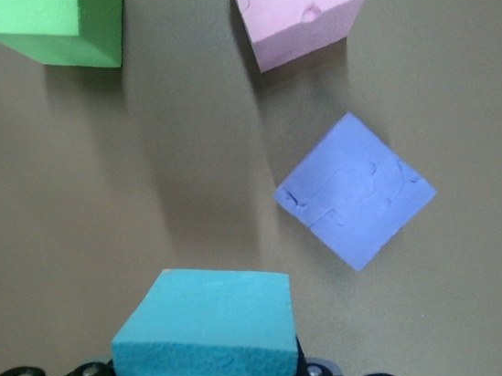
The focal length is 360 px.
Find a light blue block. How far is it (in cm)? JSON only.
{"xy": [352, 190], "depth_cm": 18.7}
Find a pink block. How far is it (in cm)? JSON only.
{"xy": [289, 26], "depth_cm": 17.8}
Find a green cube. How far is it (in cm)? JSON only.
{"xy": [58, 29], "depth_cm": 18.9}
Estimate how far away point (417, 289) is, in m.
0.25
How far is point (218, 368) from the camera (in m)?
0.11
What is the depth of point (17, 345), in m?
0.29
